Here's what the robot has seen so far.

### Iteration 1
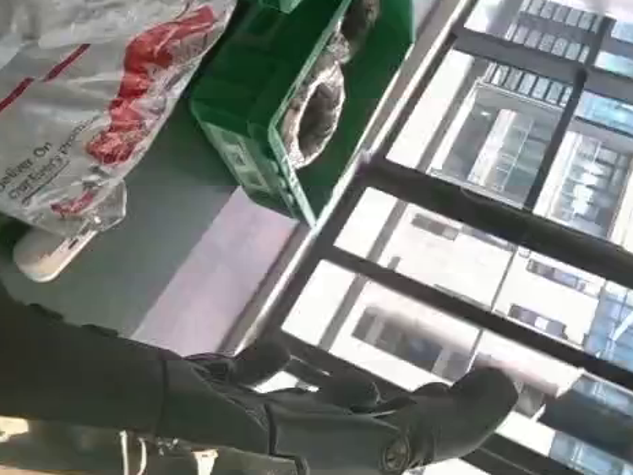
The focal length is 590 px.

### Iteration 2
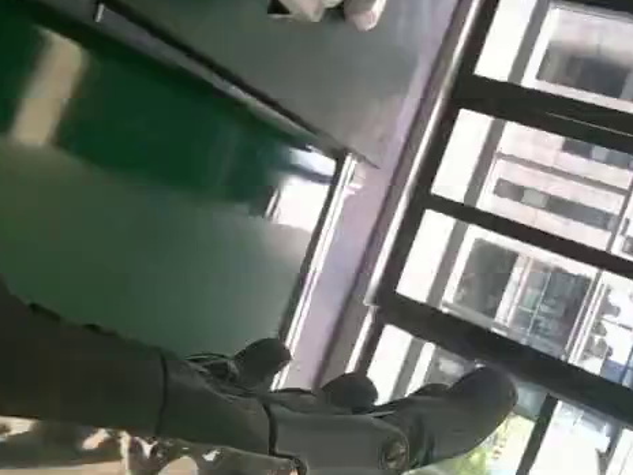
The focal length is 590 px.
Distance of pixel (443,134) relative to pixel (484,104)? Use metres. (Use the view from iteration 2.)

0.25

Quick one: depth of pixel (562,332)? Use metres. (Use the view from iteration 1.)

2.79

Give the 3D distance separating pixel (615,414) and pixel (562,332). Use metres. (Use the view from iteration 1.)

0.44

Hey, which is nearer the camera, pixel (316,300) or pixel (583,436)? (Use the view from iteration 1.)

pixel (583,436)

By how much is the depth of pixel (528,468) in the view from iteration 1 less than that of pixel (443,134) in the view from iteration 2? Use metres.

0.49

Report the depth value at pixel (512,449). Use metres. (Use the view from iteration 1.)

2.53

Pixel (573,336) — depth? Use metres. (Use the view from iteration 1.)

2.77

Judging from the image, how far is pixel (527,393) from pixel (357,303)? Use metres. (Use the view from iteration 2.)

0.88

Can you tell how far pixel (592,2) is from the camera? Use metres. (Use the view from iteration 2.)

2.75

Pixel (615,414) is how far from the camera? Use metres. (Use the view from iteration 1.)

2.54

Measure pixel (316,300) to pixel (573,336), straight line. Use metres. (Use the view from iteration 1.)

1.29

